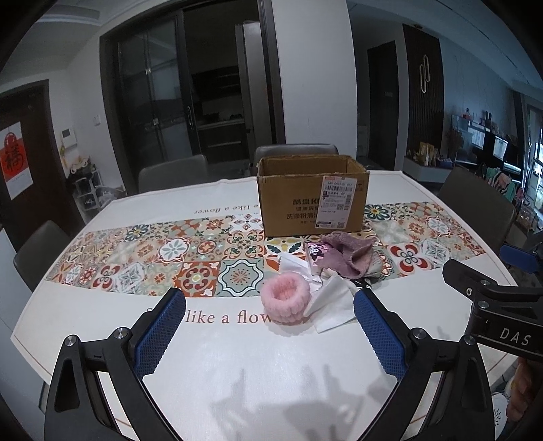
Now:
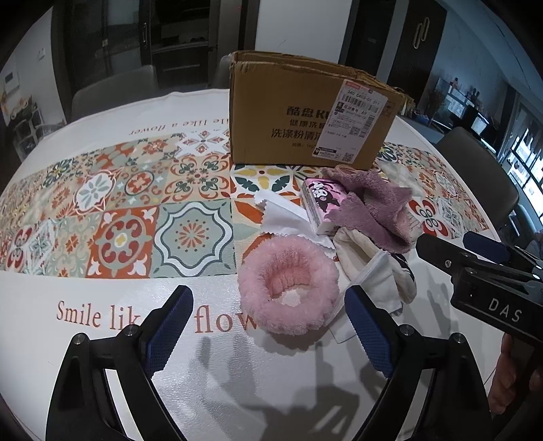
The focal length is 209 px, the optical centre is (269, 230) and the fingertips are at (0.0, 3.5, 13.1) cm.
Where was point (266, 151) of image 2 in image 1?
[285, 228]
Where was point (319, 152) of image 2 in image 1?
[320, 225]
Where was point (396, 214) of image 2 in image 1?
[351, 256]
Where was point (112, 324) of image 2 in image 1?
[187, 319]
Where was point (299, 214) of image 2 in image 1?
[301, 264]
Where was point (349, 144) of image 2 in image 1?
[338, 216]
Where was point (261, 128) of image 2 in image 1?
[279, 214]
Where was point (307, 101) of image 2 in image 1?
[304, 194]
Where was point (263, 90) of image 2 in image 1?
[276, 192]
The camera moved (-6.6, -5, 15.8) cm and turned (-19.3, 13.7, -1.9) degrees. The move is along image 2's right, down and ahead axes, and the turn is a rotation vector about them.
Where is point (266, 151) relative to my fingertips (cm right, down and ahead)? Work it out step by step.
Match in image 1: (285, 228)
Lens distortion: small
Corrected for the turn = (285, 228) rotated by (19.3, -13.7, 1.9) degrees = (235, 153)
Shift in x = 235 - 266 = -31 px
Pixels from centre = 235 - 269 = -34 px
Depth = (focal length * move right - pixels from centre * move ahead) / shift = (209 * (-6.6) - (-34) * 15.8) / (-31) = (-1379.4 - (-537.2)) / (-31) = -842.2 / (-31) = 27.2 cm
Right of the camera: about -0.4 cm
Down from the camera: about -10.9 cm
From the fingertips = (right, down, depth) - fingertips = (-0.4, -10.9, 27.2) - (0.0, 3.5, 13.1) = (-0.4, -14.4, 14.1) cm
Between the fingers? no
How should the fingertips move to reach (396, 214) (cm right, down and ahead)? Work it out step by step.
Match in image 1: (351, 256)
Lens distortion: too large to triangulate
Depth by eye: about 16.7 cm
Right of the camera: about 11.7 cm
Down from the camera: about -1.5 cm
From the fingertips = (right, down, depth) - fingertips = (11.7, -1.5, 16.7) - (0.0, 3.5, 13.1) = (11.7, -5.0, 3.6) cm
Between the fingers? no
